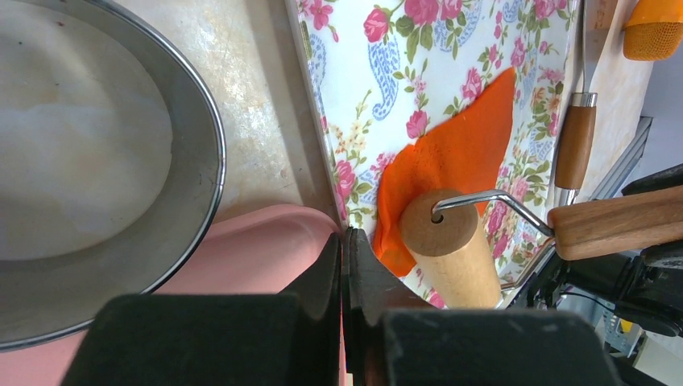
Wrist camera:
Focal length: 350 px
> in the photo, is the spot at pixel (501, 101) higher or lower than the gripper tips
Higher
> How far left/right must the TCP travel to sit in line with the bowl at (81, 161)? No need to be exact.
Left 74 mm
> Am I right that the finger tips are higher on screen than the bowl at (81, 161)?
No
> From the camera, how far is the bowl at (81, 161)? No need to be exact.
Roughly 95 mm
